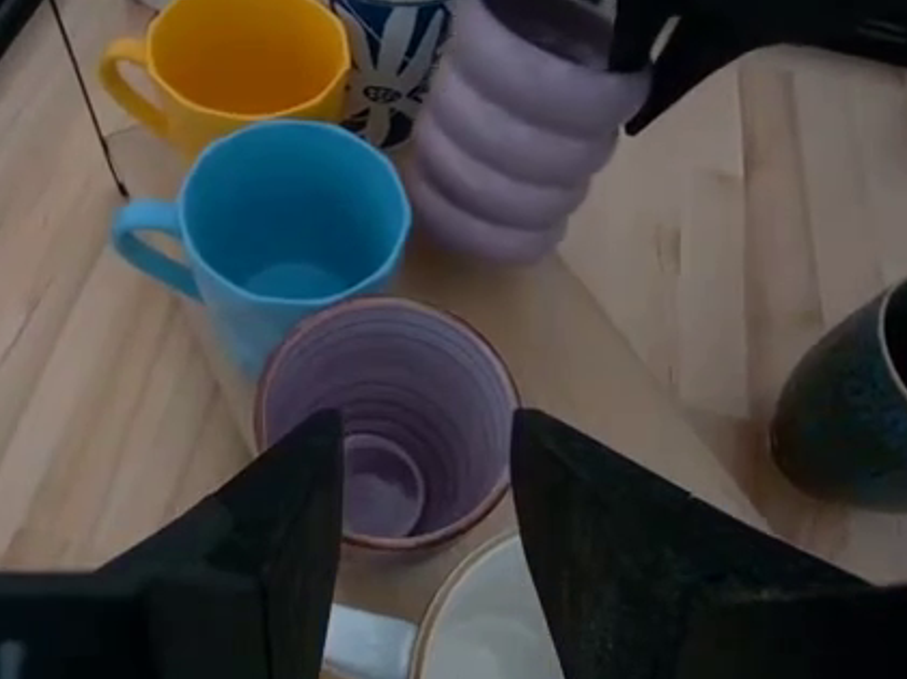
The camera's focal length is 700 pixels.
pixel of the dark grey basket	Dark grey basket not visible.
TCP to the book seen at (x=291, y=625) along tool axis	No book in this image.
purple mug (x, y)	(x=388, y=425)
